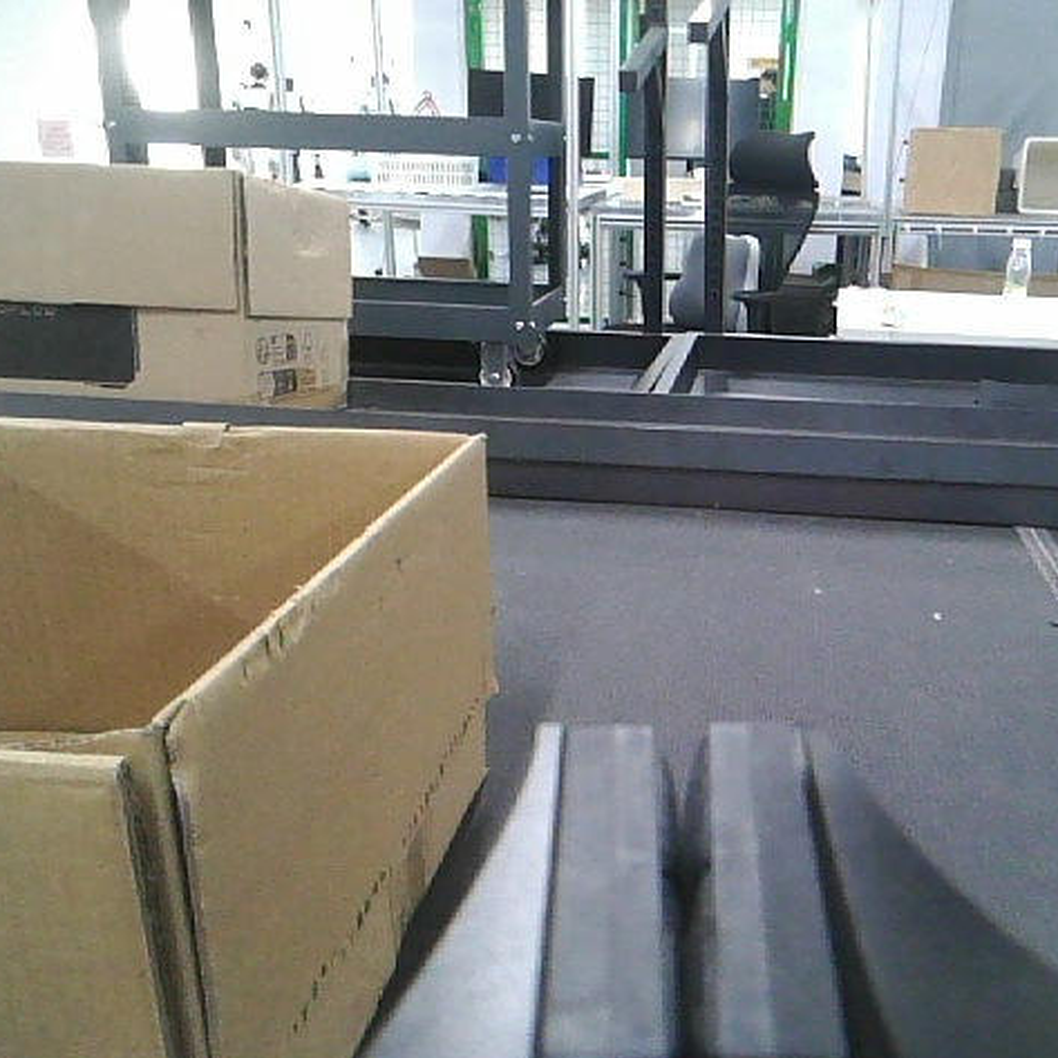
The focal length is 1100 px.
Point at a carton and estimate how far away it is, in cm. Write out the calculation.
Pixel: (128, 280)
Edges: (144, 396), (155, 168)
Size in pixels = sqrt((155 - 144)^2 + (396 - 168)^2) = 228 px
Physical size ≈ 22.0 cm
Depth = focal length * physical size / size in pixels = 1100 * 22.0 / 228 = 106.1 cm
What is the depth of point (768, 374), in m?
1.843
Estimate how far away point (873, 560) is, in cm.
92.2
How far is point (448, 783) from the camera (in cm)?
53.6
